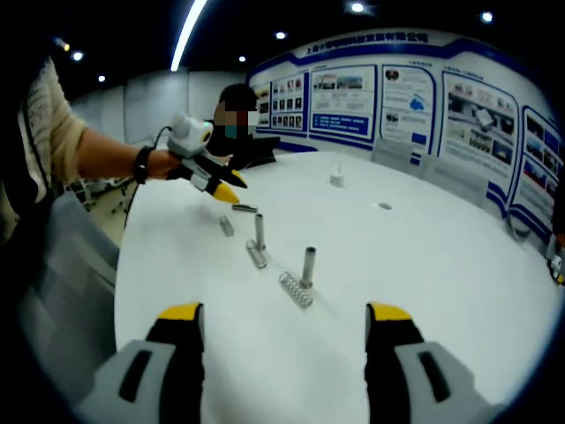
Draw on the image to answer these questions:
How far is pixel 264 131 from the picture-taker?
3.79m

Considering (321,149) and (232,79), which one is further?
(232,79)

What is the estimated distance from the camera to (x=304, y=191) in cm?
50.4

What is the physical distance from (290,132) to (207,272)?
3385 millimetres

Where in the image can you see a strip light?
[186, 31]

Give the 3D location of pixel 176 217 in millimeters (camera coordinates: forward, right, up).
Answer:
(364, -244, 2)

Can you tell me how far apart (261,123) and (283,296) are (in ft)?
13.94

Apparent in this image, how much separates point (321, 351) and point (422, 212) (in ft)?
1.54

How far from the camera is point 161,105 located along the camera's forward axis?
3066 millimetres

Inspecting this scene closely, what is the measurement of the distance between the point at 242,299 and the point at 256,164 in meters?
0.66

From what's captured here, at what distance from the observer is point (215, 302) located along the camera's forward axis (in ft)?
0.63

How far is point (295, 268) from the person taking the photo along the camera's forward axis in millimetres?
249

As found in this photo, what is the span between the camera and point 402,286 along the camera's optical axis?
0.21 meters

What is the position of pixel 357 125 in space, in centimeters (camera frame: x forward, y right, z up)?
(208.1, 93.6, 120.8)

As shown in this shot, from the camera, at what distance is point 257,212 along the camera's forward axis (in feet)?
1.28

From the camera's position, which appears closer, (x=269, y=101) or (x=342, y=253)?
(x=342, y=253)

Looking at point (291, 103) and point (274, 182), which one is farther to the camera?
point (291, 103)

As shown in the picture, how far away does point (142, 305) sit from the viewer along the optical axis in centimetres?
16.6
